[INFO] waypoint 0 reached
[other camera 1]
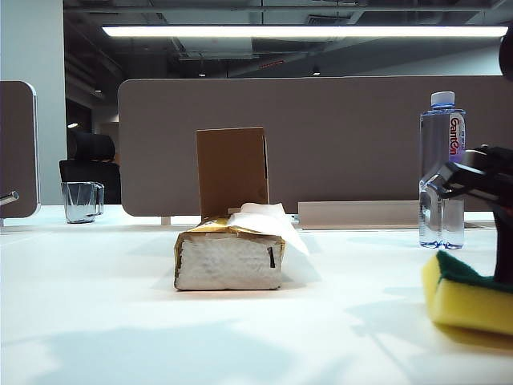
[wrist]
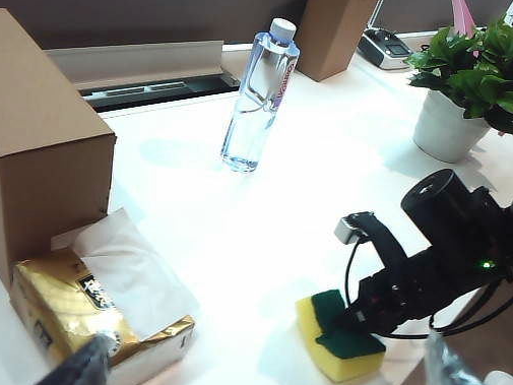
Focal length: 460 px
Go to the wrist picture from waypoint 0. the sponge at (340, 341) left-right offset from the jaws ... Right by 3.8 cm
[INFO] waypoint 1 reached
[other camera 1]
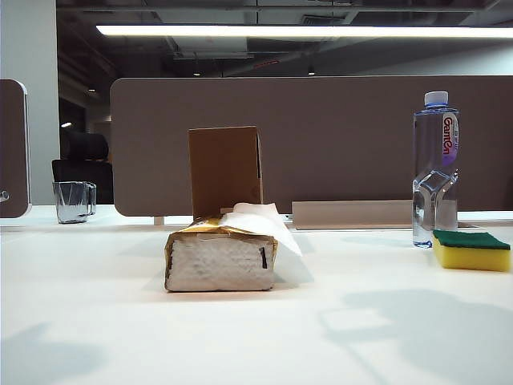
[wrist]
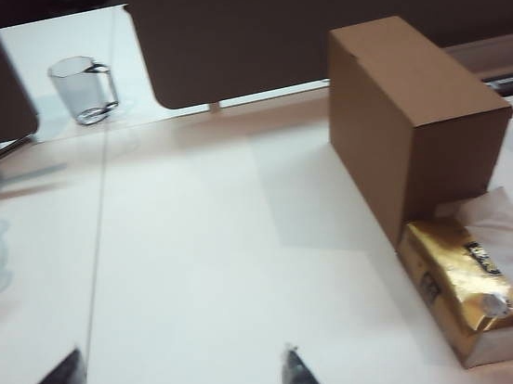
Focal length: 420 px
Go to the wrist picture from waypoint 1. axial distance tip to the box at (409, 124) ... 29.9 cm
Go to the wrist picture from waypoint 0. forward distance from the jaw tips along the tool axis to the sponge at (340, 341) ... 27.6 cm
